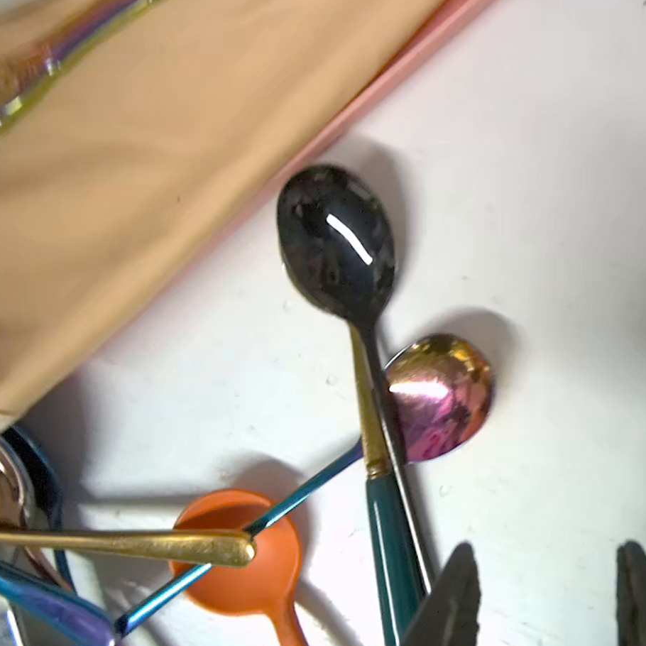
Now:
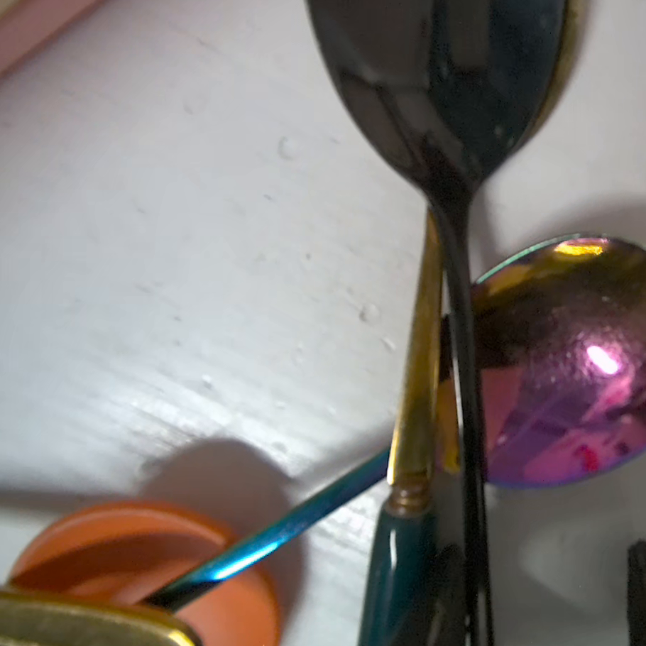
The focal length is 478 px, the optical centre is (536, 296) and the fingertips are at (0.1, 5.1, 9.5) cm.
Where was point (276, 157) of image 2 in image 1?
[282, 311]
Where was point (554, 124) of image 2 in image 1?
[413, 279]
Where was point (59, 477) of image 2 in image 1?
[180, 487]
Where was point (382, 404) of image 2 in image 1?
[341, 426]
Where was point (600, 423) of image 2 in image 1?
[440, 423]
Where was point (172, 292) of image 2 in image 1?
[235, 382]
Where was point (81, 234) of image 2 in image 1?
[193, 360]
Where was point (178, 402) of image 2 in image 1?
[239, 439]
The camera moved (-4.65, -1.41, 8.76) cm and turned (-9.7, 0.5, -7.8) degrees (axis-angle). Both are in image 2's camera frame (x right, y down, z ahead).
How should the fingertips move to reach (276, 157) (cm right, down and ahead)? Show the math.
Match in image 1: (282, 311)
Lens distortion: small, but non-square pixels can throw off triangulation
Depth by eye ≈ 8.0 cm
Right of the camera = (x − centre x) × depth ÷ focal length = (276 − 536) × 8.0 ÷ 478 = -4.4 cm
Down from the camera = (y − centre y) × depth ÷ focal length = (157 − 296) × 8.0 ÷ 478 = -2.3 cm
From the fingertips = (right, down, depth) − fingertips = (-4.4, -2.3, 8.0) − (0.1, 5.1, 9.5) = (-4.5, -7.4, -1.5) cm
Between the fingers? no
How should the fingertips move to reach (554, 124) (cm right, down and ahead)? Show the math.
Match in image 1: (413, 279)
Lens distortion: small
Corrected for the turn = (413, 279) rotated by (9.7, -0.5, 7.8) degrees = (415, 179)
Disparity in x = 415 − 554 = -139 px
Pixels from centre = 415 − 536 = -121 px
Depth = (focal length × move right − pixels from centre × move ahead) ÷ disparity = (478 × (-4.65) − (-121) × 8.76) ÷ (-139) = (-2222.7 − (-1059.96)) ÷ (-139) = -1162.74 ÷ (-139) = 8.4 cm
Right of the camera ≈ 0.3 cm
Down from the camera ≈ -2.8 cm
From the fingertips = (right, down, depth) − fingertips = (0.3, -2.8, 8.4) − (0.1, 5.1, 9.5) = (0.2, -7.9, -1.1) cm
Between the fingers? no
